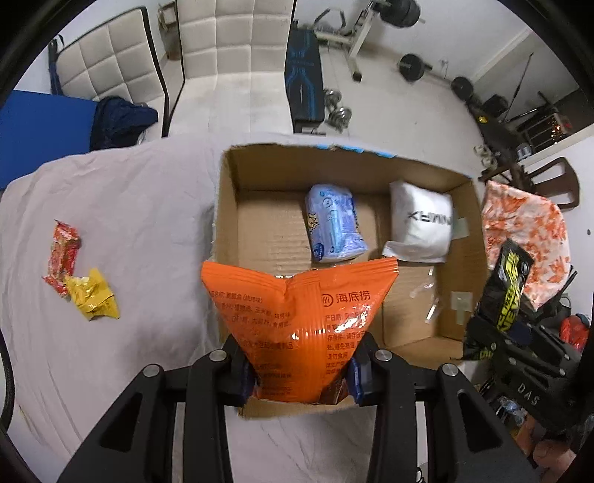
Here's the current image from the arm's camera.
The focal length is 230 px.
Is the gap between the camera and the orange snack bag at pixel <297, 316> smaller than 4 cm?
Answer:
No
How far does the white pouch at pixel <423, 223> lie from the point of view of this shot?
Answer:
27 cm
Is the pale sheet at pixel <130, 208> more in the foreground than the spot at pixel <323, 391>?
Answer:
No
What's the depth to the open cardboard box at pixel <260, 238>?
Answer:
29 cm
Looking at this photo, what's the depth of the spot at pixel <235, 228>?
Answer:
27 cm
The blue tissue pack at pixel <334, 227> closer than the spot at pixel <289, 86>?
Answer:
Yes
